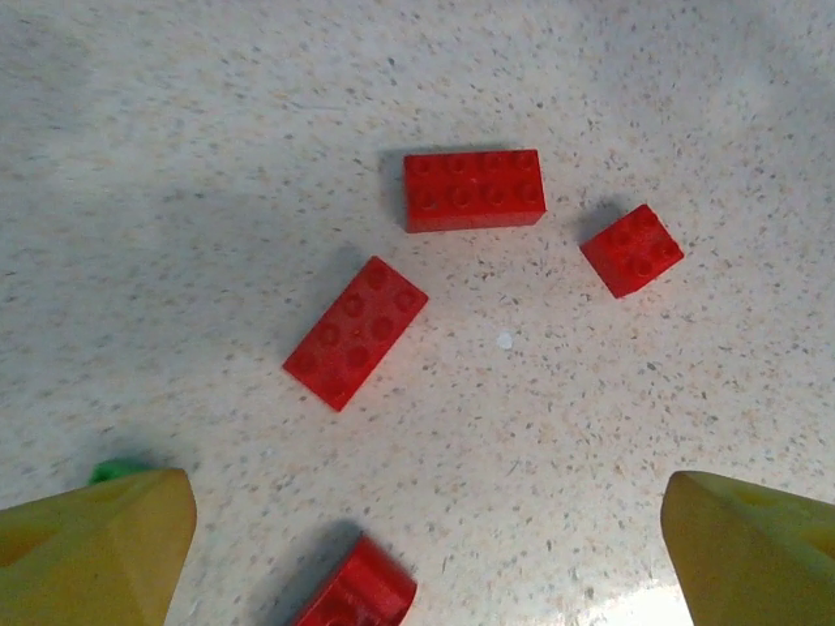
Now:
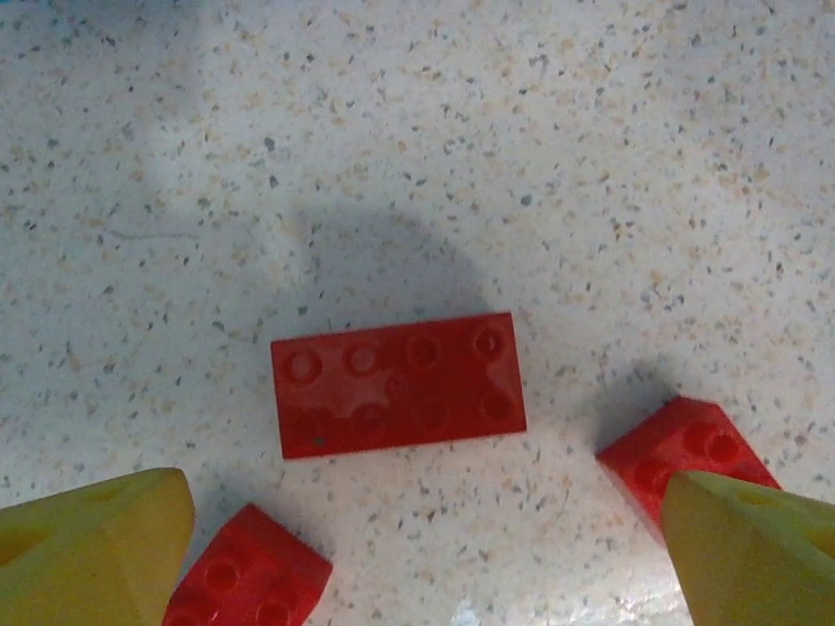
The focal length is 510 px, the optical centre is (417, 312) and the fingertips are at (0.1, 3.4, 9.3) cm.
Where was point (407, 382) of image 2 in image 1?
[483, 179]
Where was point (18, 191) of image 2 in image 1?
[233, 75]
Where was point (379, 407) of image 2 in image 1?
[467, 191]
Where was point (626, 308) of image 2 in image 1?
[596, 167]
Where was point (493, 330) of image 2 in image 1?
[529, 157]
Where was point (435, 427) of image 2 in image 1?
[498, 202]
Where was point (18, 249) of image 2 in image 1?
[231, 109]
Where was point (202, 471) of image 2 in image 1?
[345, 245]
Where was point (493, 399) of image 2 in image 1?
[529, 190]
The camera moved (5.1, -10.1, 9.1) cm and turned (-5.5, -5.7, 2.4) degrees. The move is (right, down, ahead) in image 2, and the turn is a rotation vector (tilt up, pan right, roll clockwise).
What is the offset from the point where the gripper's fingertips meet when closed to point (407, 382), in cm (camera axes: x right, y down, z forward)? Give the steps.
Same point in image 1: (483, 179)
Lens distortion: small
Corrected for the turn = (483, 179) rotated by (5.5, 5.7, -2.4) degrees = (531, 118)
Disparity in y = 118 - 382 = -264 px
Pixels from centre = 118 - 312 = -194 px
Depth = (focal length * move down - pixels from centre * move ahead) / disparity = (510 * (-10.1) - (-194) * 9.1) / (-264) = (-5151 - (-1765.4)) / (-264) = -3385.6 / (-264) = 12.8 cm
Right of the camera = (x - centre x) * depth / focal length = (407 - 417) * 12.8 / 510 = -0.3 cm
Down from the camera = (y - centre y) * depth / focal length = (382 - 312) * 12.8 / 510 = 1.8 cm
Offset = (right, down, depth) - fingertips = (-0.3, 1.8, 12.8) - (0.1, 3.4, 9.3) = (-0.4, -1.6, 3.5) cm
Would closing now pinch that exact spot? no
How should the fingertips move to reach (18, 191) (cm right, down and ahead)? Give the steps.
Same point in image 1: (233, 75)
Lens distortion: small
Corrected for the turn = (233, 75) rotated by (5.5, 5.7, -2.4) degrees = (270, 29)
Disparity in x = 270 - 18 = 252 px
Pixels from centre = 270 - 417 = -147 px
Depth = (focal length * move right - pixels from centre * move ahead) / disparity = (510 * 5.1 - (-147) * 9.1) / 252 = (2601 - (-1337.7)) / 252 = 3938.7 / 252 = 15.6 cm
Right of the camera ≈ -12.4 cm
Down from the camera ≈ -3.8 cm
Offset = (right, down, depth) - fingertips = (-12.4, -3.8, 15.6) - (0.1, 3.4, 9.3) = (-12.5, -7.2, 6.3) cm
Would closing now pinch that exact spot? no
